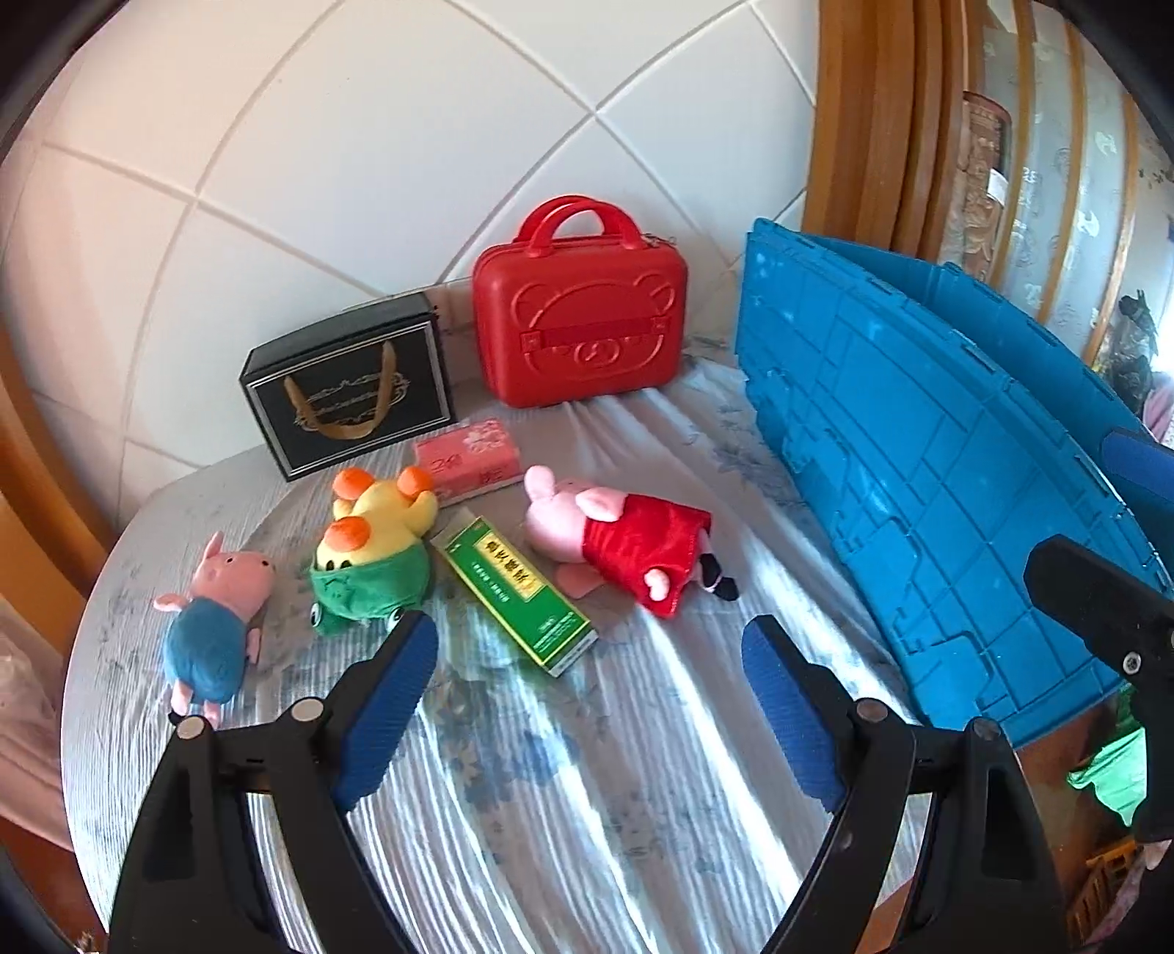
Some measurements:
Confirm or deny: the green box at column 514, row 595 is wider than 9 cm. No.
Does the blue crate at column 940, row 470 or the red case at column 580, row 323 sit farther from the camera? The red case.
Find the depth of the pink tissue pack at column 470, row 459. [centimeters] Roughly 50.1 cm.
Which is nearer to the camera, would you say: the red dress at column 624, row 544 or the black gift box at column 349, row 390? The red dress.
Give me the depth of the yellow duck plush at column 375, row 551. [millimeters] Roughly 372 mm.
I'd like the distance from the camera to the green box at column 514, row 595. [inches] Roughly 14.8 in.
